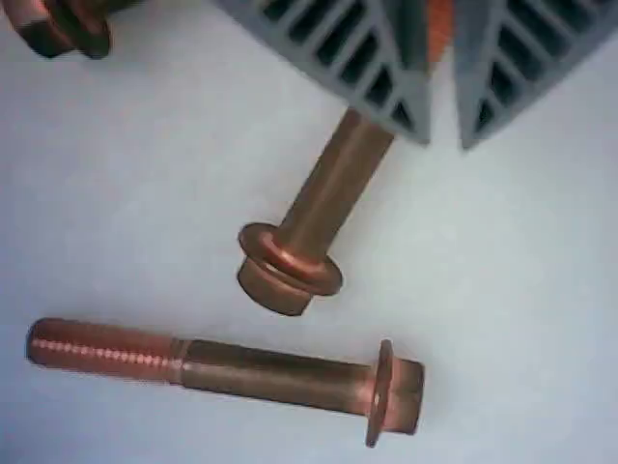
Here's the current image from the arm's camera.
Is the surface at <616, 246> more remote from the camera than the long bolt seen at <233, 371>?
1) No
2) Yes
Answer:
2
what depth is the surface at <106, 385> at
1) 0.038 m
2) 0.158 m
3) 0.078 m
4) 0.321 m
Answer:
2
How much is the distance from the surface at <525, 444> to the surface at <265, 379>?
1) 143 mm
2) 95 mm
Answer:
2
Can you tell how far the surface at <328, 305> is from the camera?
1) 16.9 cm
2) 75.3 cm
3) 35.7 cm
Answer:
1
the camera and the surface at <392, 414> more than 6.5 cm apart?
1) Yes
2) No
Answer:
1
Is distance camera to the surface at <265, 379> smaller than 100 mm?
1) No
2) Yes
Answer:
1
